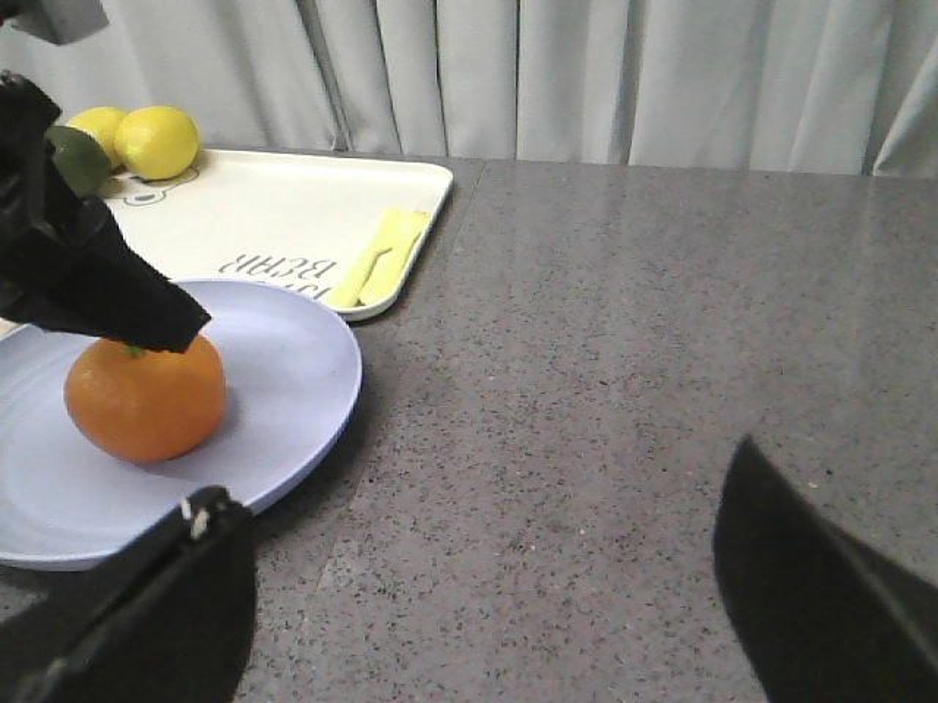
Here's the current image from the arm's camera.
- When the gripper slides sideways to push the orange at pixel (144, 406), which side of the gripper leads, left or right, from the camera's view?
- left
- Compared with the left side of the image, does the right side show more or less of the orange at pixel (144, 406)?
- less
